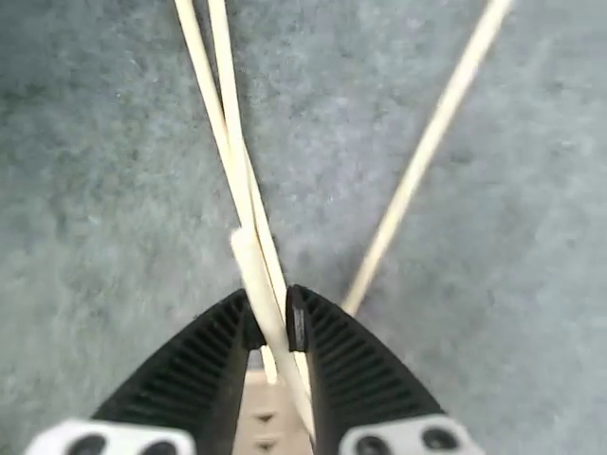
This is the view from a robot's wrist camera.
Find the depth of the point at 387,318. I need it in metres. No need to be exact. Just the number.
0.24

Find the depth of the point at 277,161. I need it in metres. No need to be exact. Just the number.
0.20

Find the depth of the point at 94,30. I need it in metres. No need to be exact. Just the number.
0.17

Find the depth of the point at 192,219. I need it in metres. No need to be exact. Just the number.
0.20

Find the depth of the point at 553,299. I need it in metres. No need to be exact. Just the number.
0.26

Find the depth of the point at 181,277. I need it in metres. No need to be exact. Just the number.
0.21

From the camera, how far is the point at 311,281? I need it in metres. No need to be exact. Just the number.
0.22

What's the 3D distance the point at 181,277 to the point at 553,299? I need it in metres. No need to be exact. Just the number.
0.22

